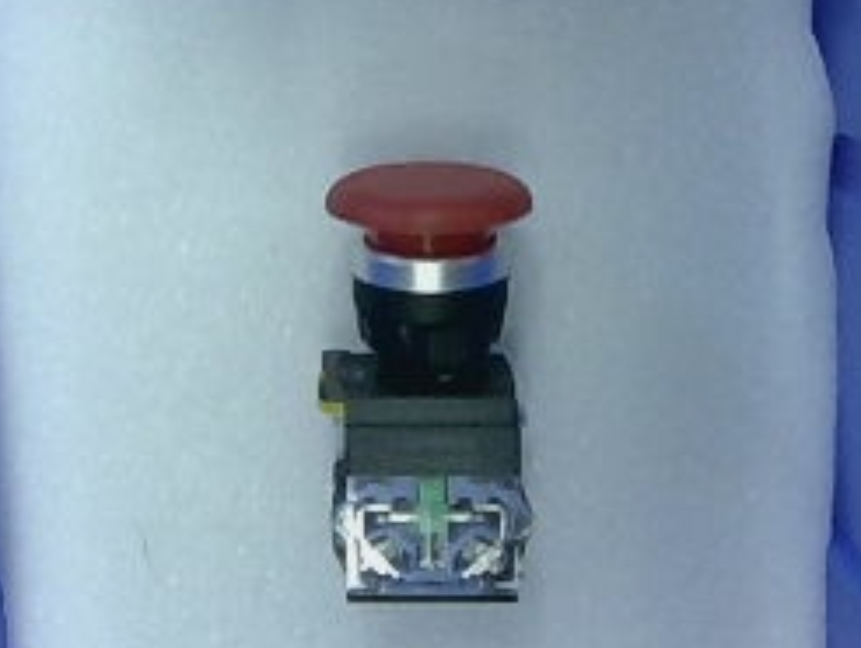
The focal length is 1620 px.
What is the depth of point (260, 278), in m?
0.323
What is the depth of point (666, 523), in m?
0.330
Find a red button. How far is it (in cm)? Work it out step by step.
Location: (421, 211)
Endpoints: (330, 210), (526, 210)
Span in the image = 526 − 330 = 196 px
True span ≈ 3.5 cm
Depth = focal length × true span ÷ span in the image = 1620 × 3.5 ÷ 196 = 28.9 cm
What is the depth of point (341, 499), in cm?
30.3
